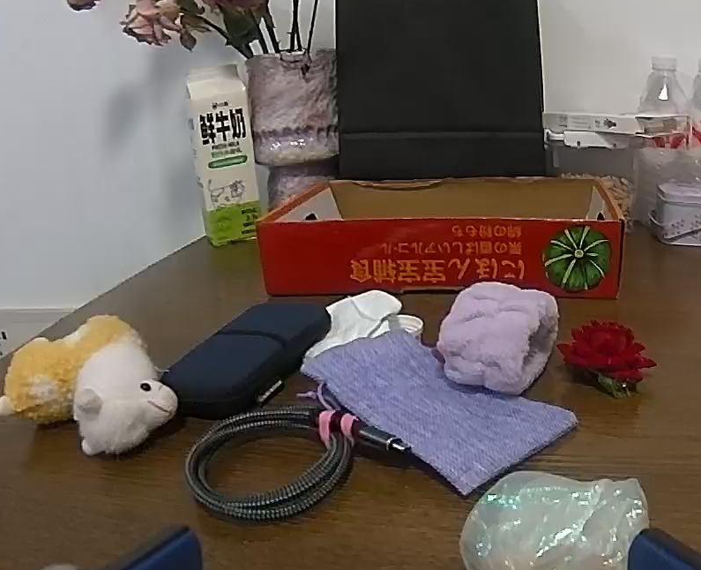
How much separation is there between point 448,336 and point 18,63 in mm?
1088

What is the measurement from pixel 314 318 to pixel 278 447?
0.134 m

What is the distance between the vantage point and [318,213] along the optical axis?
0.759 meters

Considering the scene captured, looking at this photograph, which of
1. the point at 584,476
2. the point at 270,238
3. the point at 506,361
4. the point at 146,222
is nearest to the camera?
the point at 584,476

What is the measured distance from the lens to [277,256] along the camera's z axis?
61.1 cm

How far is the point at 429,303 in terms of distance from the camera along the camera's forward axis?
565 millimetres

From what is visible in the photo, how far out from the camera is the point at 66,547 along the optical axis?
0.291 metres

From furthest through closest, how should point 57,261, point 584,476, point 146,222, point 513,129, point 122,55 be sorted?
point 57,261
point 146,222
point 122,55
point 513,129
point 584,476

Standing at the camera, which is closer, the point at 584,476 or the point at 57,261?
the point at 584,476

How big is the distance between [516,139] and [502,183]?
5.7cm

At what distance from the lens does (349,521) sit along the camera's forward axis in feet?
0.966

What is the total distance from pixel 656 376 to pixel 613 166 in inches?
16.04

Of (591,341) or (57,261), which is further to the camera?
(57,261)

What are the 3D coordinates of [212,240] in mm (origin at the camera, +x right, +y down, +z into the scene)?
(-185, -62, 863)

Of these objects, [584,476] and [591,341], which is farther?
[591,341]

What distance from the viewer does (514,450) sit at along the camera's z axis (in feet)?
1.050

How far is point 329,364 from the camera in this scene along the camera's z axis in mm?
393

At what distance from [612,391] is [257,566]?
9.38 inches

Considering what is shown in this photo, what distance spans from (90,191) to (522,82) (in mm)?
773

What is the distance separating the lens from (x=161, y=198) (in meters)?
1.074

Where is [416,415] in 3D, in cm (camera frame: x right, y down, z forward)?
(3.6, 7.1, 35.2)

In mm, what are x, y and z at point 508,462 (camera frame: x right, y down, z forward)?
(78, 88, 312)

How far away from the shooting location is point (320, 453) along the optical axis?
354mm
